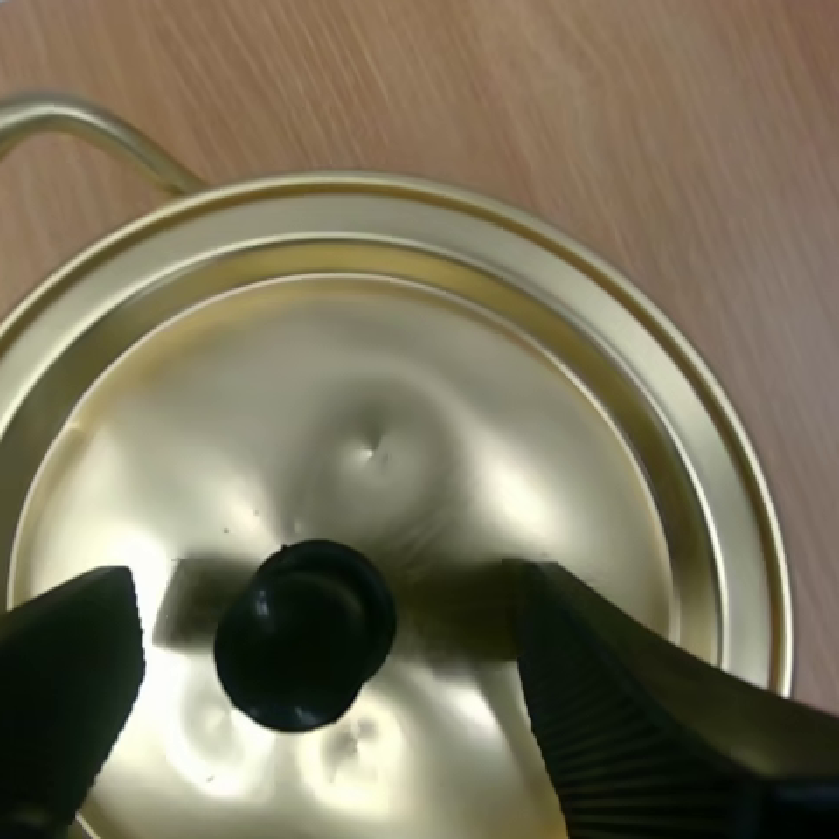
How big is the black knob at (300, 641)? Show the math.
Actual size ≈ 3.3 cm
Opposite edges: (247, 712), (364, 558)
Size in pixels = √((364 - 247)² + (712 - 558)²) = 193 px
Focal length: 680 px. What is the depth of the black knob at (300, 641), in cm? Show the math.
Distance from the camera = focal length × actual size / size in pixels = 680 × 3.3 / 193 = 11.6 cm
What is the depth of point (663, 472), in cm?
12.9
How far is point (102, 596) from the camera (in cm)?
11.7
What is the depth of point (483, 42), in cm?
20.3
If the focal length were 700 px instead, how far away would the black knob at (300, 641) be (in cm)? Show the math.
Distance from the camera = focal length × actual size / size in pixels = 700 × 3.3 / 193 = 12.0 cm
